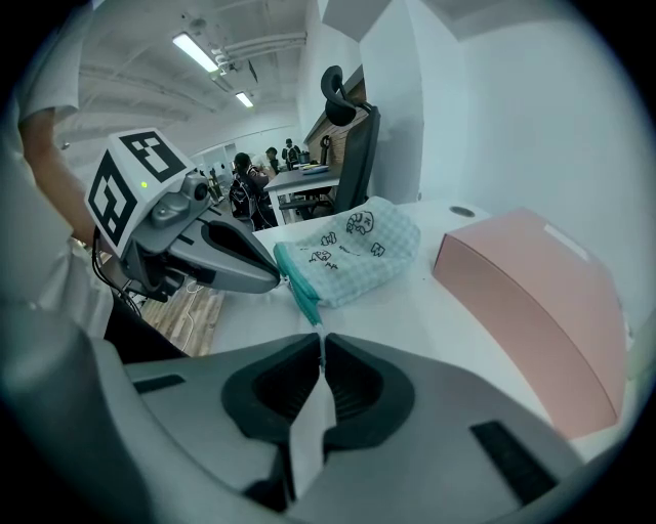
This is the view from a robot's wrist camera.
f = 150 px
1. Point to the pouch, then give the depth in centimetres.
column 354, row 246, 20.5 cm
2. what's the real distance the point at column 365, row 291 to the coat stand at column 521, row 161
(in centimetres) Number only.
Coat stand not visible.
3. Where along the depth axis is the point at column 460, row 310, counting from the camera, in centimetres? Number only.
12.6
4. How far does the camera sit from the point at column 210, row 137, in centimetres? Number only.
355.7
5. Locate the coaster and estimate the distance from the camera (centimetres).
Coaster not found.
